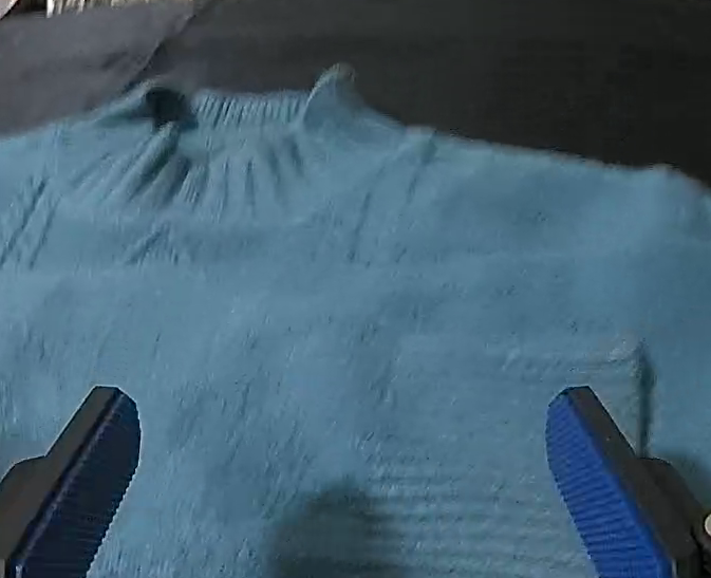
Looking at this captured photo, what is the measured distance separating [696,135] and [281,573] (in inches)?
10.41

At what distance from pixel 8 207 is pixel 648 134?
292 mm

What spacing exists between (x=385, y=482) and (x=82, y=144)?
215mm

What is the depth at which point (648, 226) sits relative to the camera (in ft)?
0.669

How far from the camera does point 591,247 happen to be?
0.657ft

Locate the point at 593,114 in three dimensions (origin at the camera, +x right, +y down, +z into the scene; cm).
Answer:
(11.6, -8.2, 29.4)

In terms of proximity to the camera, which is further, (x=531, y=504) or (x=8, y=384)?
(x=8, y=384)

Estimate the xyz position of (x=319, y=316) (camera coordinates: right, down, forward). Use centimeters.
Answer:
(-1.0, 0.8, 19.1)

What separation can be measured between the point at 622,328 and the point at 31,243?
0.213 metres

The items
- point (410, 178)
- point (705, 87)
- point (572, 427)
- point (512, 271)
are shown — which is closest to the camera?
point (572, 427)

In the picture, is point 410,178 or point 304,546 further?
point 410,178

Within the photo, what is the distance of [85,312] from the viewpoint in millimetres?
200

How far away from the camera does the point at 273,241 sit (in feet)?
0.728

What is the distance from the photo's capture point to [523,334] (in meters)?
0.179

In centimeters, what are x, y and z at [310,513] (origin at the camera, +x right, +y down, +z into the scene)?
(-1.0, 5.3, 14.8)

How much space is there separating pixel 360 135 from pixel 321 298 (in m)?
0.100

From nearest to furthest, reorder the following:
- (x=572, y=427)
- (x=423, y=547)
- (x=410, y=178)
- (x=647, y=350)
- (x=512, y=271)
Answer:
(x=572, y=427) < (x=423, y=547) < (x=647, y=350) < (x=512, y=271) < (x=410, y=178)

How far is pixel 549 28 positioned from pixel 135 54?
0.862 feet

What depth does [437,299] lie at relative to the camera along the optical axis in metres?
0.191

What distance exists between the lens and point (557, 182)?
0.231 meters

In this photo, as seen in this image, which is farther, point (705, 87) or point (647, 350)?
point (705, 87)

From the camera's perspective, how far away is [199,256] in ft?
0.719

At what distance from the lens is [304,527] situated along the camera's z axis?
0.146 meters
